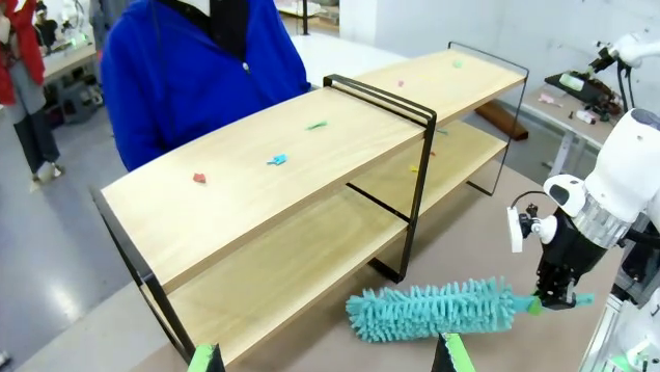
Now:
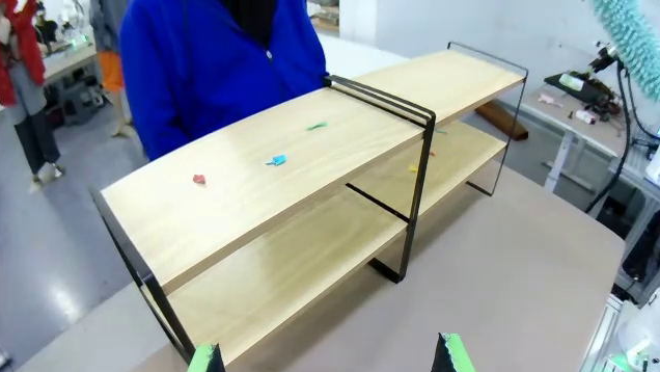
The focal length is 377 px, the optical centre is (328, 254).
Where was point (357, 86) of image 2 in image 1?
[358, 85]
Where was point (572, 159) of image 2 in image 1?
[572, 159]
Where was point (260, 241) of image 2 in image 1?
[261, 240]
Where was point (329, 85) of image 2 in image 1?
[330, 84]
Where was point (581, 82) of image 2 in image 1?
[582, 82]
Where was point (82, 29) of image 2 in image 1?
[82, 28]
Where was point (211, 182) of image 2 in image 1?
[211, 181]
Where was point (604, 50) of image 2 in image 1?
[604, 50]
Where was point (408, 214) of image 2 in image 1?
[408, 214]
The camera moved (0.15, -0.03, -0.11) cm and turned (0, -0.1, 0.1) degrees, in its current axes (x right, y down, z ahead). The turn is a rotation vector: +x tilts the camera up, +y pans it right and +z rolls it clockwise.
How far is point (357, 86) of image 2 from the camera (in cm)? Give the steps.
In image 1: (358, 85)
Lens distortion: too large to triangulate
Estimated depth ≈ 54.4 cm
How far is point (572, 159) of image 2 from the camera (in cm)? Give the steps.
In image 1: (572, 159)
Lens distortion: too large to triangulate
Estimated depth ≈ 259.5 cm
